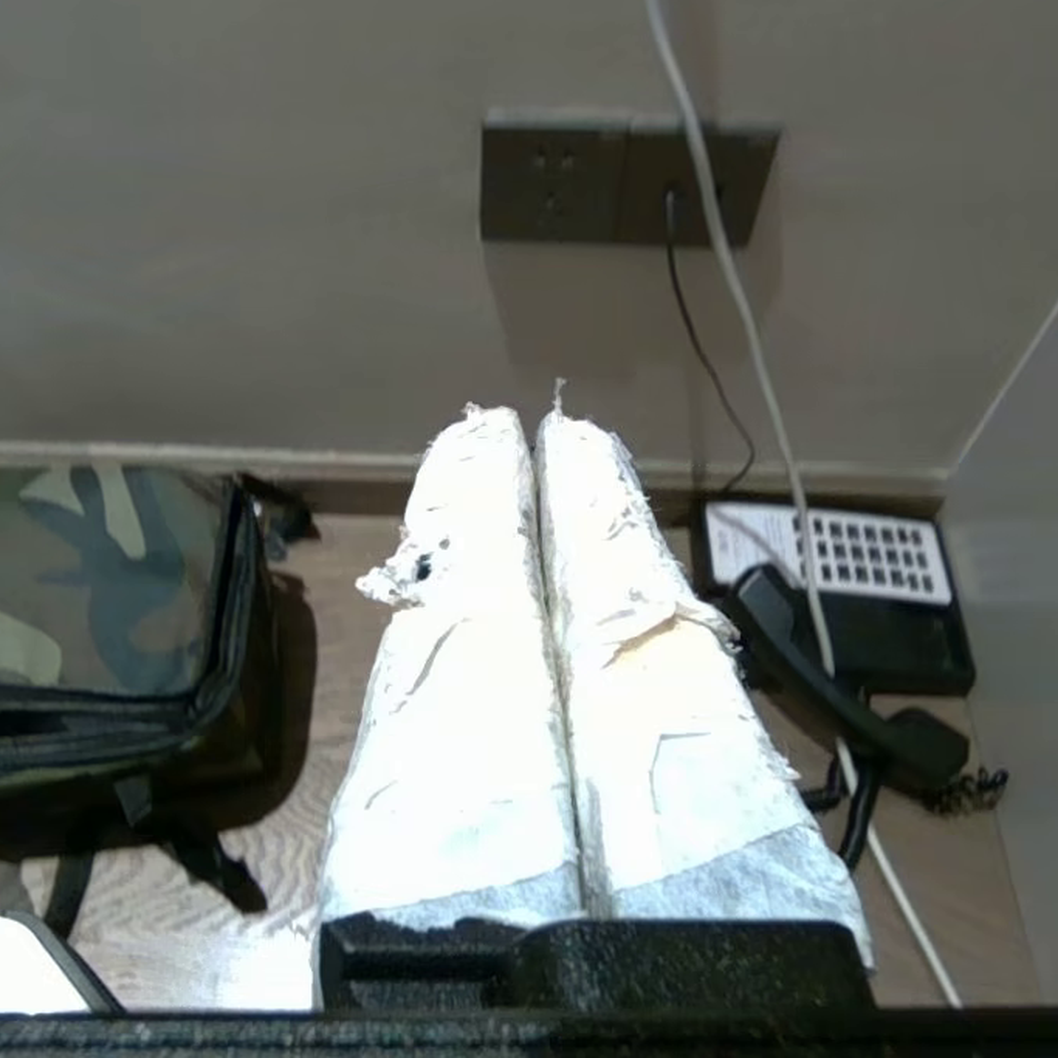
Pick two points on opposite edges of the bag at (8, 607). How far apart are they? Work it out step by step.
Actual size ≈ 28.9 cm
Edge pixels: (3, 469), (19, 844)
Apparent size = √((19 − 3)² + (844 − 469)²) = 375 px
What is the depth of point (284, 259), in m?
0.708
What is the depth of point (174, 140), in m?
0.633
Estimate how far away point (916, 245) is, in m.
0.671
